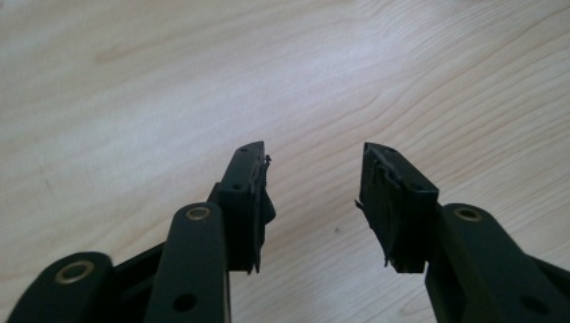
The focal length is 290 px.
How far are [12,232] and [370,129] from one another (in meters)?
0.221

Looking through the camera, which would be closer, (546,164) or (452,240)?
(452,240)

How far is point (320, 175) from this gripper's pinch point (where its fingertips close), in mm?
72

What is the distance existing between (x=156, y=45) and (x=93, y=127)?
62mm

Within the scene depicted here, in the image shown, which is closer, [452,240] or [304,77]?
[452,240]

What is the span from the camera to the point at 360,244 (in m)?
0.183

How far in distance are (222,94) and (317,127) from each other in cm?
6.2

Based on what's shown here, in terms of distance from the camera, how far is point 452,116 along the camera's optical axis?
19.0 centimetres

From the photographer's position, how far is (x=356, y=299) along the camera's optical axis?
0.181 metres

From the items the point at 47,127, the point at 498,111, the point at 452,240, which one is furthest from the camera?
the point at 498,111

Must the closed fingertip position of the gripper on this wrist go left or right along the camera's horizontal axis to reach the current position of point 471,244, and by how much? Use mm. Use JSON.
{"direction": "right", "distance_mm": 29}

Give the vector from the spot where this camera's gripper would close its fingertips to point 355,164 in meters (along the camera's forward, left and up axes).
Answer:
(0.073, -0.034, 0.000)

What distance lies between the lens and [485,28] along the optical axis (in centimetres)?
19.4

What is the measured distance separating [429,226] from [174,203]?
144 millimetres

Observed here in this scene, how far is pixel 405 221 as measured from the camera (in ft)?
0.252

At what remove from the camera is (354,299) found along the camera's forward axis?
18.1 cm

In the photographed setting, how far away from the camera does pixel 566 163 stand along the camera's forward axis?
19.6 cm

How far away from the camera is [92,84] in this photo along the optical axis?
173 mm

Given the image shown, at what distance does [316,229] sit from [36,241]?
0.538 ft

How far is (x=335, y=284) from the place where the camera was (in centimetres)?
18.0

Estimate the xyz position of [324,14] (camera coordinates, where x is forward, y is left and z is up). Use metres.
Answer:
(0.186, -0.025, 0.094)

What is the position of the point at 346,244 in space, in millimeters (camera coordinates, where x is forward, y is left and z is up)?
(182, -38, -51)

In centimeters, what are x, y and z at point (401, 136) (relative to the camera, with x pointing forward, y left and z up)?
(18.7, -7.5, 1.6)

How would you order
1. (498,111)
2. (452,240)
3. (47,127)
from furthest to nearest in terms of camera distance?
(498,111) → (47,127) → (452,240)

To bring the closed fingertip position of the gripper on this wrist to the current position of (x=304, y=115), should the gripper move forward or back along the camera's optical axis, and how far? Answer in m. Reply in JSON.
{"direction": "forward", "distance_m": 0.071}

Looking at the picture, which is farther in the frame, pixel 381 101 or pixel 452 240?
pixel 381 101

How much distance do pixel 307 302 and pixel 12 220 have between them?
7.06 inches
